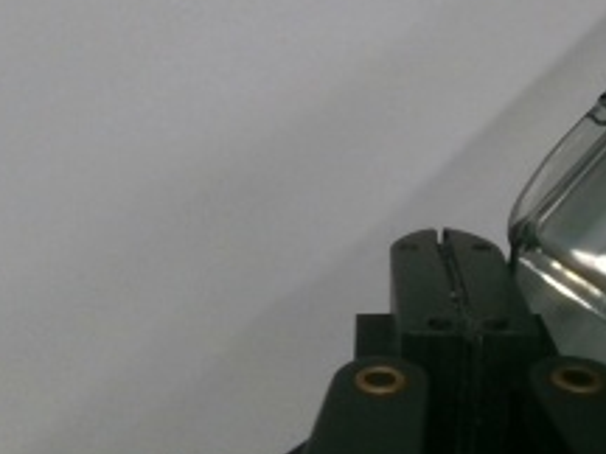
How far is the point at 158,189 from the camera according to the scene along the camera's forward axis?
15.7 centimetres

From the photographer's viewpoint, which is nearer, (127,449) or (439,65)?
(127,449)

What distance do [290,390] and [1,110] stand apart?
4.73 inches

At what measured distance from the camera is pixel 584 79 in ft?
0.504

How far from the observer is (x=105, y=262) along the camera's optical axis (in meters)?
0.148

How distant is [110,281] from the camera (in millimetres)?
145

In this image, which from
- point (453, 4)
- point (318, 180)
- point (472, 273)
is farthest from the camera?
point (453, 4)

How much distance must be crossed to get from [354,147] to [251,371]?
62 millimetres

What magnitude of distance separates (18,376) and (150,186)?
53mm

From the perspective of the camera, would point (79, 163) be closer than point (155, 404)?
No

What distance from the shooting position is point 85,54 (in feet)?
0.622

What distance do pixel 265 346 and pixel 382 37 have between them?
3.78 inches

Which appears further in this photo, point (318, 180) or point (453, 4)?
point (453, 4)

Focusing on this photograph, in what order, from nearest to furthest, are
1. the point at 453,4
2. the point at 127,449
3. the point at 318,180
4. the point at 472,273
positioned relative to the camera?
the point at 472,273 < the point at 127,449 < the point at 318,180 < the point at 453,4

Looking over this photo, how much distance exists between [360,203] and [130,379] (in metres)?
0.064

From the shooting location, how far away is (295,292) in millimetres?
135

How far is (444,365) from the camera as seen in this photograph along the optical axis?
78mm

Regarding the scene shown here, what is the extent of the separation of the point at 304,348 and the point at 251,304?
0.054 ft

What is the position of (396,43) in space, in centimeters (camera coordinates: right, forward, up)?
(2.7, 17.2, 5.2)

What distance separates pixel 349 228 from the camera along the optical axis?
0.463ft

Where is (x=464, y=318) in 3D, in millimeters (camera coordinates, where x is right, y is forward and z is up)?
(22, 81, -12)

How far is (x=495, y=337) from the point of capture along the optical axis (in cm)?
7.7

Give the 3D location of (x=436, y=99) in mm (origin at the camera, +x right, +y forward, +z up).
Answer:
(35, 158, 34)
